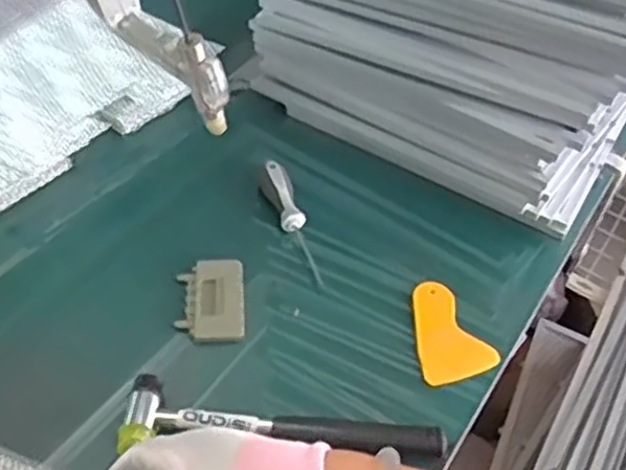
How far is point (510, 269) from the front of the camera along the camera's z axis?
2.524 feet

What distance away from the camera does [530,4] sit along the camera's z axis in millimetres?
595

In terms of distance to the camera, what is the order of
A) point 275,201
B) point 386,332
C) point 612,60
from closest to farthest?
point 612,60
point 275,201
point 386,332

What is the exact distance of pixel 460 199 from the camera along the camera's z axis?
0.77m

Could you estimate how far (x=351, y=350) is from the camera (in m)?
1.02

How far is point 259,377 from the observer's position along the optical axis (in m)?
1.14

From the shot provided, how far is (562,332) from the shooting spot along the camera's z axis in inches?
40.48

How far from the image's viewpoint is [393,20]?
0.67m

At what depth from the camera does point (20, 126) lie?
27.78 inches

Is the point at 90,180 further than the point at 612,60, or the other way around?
the point at 90,180

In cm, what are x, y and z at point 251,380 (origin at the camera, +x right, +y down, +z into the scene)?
(-9.4, 22.4, 114.1)

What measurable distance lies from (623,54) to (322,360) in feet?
2.08

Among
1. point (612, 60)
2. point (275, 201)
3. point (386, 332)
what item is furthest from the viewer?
point (386, 332)

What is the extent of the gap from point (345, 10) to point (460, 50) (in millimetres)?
114

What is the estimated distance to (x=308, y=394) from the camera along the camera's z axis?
1.12m

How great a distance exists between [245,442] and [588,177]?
49.4 centimetres

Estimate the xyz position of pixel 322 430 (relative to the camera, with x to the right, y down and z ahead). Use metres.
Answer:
(0.008, 0.148, 0.559)

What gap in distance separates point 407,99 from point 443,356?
251 millimetres

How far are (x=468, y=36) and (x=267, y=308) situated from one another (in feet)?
1.76

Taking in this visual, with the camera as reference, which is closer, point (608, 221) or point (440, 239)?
point (440, 239)

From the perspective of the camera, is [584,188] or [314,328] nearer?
[584,188]

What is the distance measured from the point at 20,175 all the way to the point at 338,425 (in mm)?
356

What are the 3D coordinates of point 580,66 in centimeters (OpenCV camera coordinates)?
(22.4, -14.1, 60.2)
